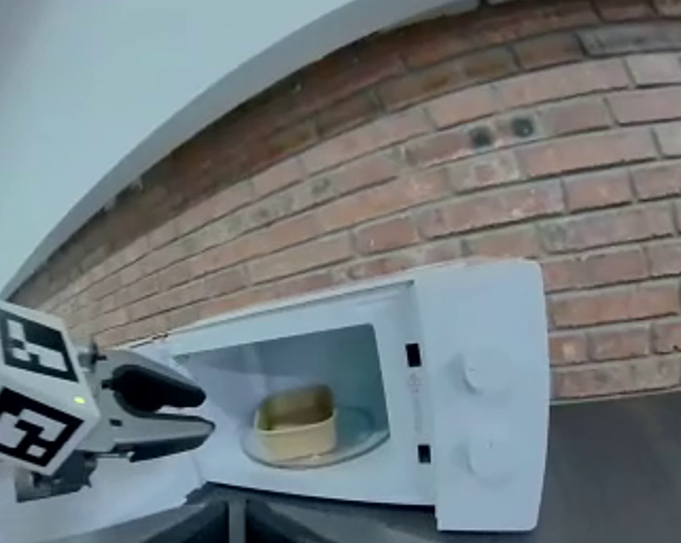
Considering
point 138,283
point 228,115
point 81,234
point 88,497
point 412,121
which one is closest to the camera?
point 88,497

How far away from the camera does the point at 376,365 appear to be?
48.0 cm

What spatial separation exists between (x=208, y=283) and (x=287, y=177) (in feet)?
1.004

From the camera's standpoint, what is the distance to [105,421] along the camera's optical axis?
16.1 cm

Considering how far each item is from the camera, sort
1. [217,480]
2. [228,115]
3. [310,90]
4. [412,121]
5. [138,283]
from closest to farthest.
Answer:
[217,480] → [412,121] → [310,90] → [228,115] → [138,283]

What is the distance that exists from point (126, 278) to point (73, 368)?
83.7cm

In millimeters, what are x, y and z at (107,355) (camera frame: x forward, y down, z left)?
(208, 64, 188)

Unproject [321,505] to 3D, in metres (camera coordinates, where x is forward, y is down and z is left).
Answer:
(0.323, 0.276, 0.007)

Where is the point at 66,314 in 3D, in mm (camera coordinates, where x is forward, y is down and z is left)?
(977, 135, 1093)

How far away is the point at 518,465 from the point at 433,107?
1.710 ft

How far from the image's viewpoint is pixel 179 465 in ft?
1.138

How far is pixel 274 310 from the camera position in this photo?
1.069 feet

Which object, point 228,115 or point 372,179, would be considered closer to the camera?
point 372,179

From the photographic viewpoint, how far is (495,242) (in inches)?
20.63

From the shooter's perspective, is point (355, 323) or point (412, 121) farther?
point (412, 121)

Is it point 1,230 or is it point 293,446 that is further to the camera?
point 1,230

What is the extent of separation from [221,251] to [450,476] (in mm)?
618

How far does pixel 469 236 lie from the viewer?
53.6 cm

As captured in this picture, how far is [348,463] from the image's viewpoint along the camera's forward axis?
34.2 cm

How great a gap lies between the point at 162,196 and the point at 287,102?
395 mm

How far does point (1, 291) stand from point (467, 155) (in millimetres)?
1909

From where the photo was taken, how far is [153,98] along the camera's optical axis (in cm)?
56.8

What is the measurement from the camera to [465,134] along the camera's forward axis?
529 mm
